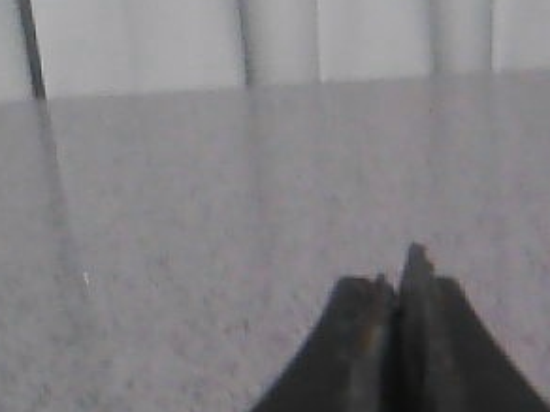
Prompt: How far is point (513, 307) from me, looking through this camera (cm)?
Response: 35.1

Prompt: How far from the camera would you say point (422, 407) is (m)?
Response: 0.092

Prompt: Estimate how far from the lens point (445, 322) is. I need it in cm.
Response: 10.3

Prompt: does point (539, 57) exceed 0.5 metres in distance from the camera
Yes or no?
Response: Yes.

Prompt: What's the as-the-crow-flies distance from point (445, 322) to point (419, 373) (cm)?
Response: 0.8

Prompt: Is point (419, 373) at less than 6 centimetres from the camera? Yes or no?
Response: No.

